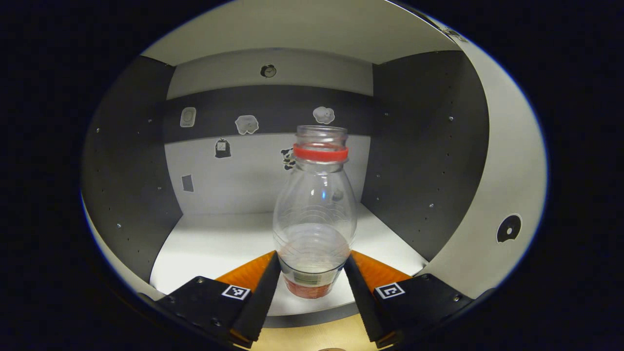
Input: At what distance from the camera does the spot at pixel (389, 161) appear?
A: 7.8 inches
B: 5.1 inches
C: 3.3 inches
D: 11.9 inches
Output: D
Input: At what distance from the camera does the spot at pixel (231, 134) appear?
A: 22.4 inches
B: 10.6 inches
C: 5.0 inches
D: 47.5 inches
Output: B
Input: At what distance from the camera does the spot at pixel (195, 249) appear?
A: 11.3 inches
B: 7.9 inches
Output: B
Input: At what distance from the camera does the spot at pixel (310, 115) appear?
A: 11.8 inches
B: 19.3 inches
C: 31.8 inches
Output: A
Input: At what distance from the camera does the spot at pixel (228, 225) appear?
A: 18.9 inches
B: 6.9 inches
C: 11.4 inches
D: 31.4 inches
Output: C
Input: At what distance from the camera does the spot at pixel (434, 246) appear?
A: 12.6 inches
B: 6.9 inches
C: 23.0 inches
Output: B
